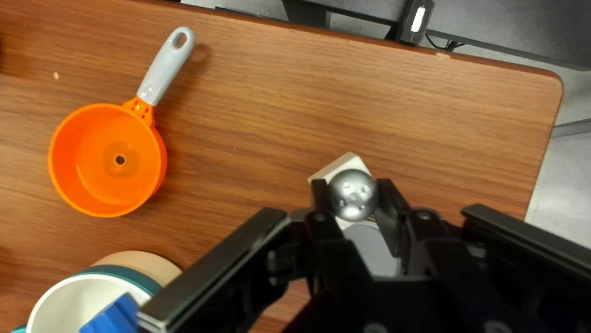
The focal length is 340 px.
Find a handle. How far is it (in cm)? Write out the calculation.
Location: (173, 54)
Edges: (143, 100), (189, 28)
Span in pixels = sqrt((189 - 143)^2 + (100 - 28)^2) = 85 px
Real span: about 6.4 cm
Depth = focal length * real span / span in pixels = 340 * 6.4 / 85 = 25.6 cm
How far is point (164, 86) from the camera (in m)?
0.257
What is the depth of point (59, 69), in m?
0.291
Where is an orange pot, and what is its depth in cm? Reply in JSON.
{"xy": [107, 149], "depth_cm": 29.1}
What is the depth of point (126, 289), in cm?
30.6
